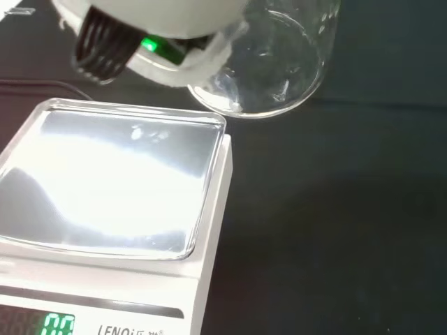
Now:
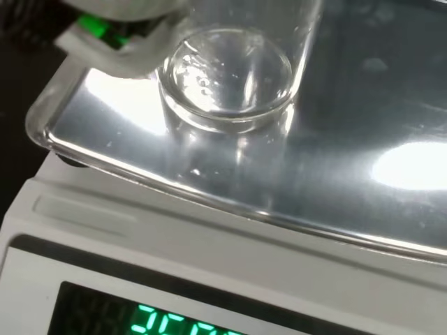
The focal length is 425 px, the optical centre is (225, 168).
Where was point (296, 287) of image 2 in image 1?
[94, 285]
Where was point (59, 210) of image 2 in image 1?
out of view
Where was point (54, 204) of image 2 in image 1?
out of view
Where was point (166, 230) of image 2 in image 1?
[29, 267]
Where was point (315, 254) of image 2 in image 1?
[107, 267]
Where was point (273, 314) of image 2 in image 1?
[81, 300]
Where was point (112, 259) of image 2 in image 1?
out of view
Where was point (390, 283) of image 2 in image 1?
[143, 276]
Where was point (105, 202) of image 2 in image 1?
out of view
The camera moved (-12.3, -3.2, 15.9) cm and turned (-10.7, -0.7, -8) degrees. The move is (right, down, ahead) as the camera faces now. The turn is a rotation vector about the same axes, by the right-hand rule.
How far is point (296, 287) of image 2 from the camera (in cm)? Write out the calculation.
Match in image 1: (94, 285)
Lens distortion: small
With the camera's turn undone = (94, 285) rotated by (10.7, 0.7, 8) degrees = (94, 185)
Disparity in x = 94 - 296 = -202 px
Pixels from centre = 94 - 225 = -131 px
Depth = (focal length * move right - pixels from centre * move ahead) / disparity = (425 * (-12.3) - (-131) * 15.9) / (-202) = (-5227.5 - (-2082.9)) / (-202) = -3144.6 / (-202) = 15.6 cm
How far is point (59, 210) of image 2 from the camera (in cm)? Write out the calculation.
Match in image 1: out of view, so can't triangulate
Depth ~ 16.8 cm
